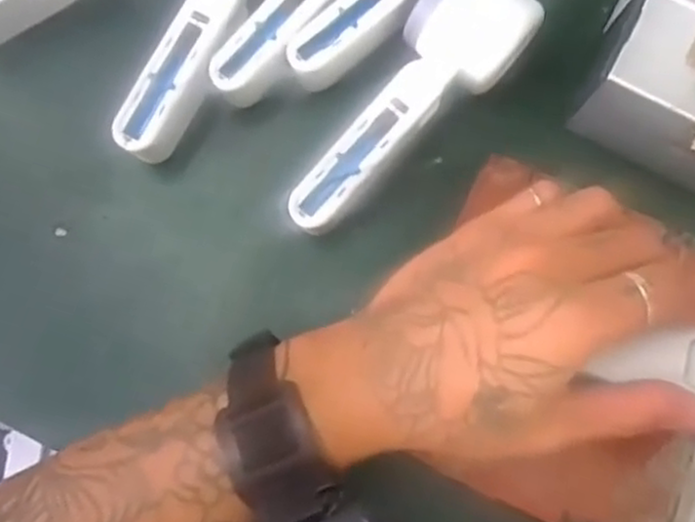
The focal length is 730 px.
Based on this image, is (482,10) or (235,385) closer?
(235,385)

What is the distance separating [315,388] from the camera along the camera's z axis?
0.30 meters

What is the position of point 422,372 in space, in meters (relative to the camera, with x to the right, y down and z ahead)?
(0.029, 0.041, 0.292)

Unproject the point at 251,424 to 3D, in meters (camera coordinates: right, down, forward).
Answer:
(-0.037, 0.061, 0.296)

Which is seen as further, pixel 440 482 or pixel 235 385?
pixel 440 482

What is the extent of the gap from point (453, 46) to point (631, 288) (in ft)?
0.49

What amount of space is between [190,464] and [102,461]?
0.04m

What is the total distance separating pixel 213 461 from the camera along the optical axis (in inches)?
11.64

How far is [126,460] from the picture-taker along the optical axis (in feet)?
0.99

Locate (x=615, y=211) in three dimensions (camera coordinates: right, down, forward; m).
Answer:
(0.114, -0.022, 0.307)

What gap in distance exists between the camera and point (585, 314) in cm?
27.3

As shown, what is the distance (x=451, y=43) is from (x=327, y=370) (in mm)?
170

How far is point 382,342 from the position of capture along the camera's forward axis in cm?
30.2

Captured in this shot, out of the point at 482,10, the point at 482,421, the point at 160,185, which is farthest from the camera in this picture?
the point at 160,185

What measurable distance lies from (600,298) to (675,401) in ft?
0.19

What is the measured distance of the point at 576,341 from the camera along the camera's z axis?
0.28 metres

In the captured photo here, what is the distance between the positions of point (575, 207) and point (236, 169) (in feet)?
0.62

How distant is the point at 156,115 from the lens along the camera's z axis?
0.35 m

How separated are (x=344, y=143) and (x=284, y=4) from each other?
8.1cm

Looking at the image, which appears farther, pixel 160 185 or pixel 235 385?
pixel 160 185

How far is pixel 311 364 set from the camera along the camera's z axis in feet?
1.01

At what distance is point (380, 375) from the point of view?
297 mm

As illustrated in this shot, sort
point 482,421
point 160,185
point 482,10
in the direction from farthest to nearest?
1. point 160,185
2. point 482,10
3. point 482,421
